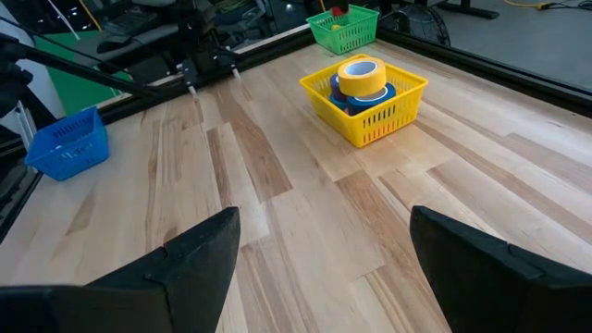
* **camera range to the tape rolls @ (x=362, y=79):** 36.1cm
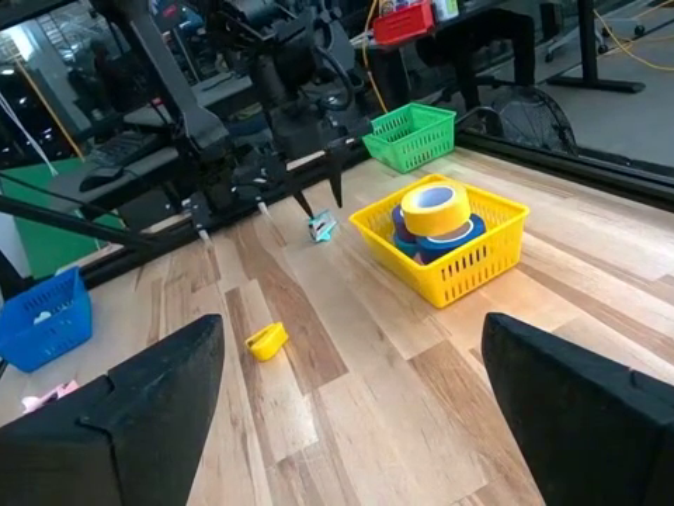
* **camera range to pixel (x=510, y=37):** 258.3cm
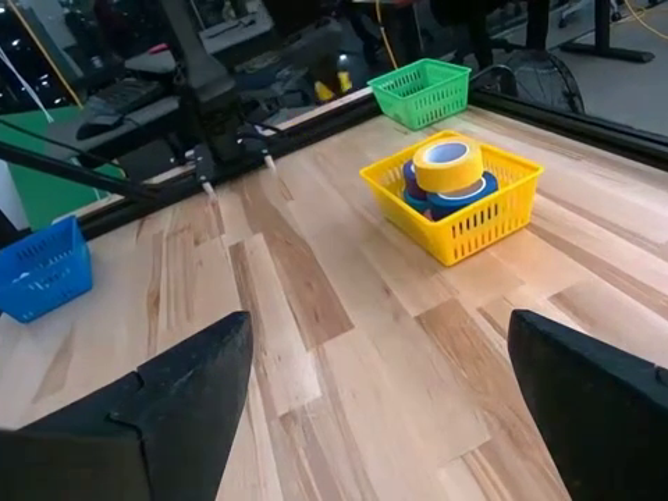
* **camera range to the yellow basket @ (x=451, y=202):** 38.0cm
